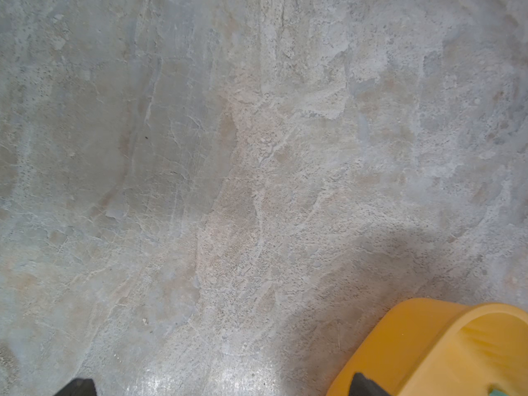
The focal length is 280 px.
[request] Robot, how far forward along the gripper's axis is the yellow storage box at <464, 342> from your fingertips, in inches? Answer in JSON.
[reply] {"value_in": 4.2}
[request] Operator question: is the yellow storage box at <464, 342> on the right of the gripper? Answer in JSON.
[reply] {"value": true}
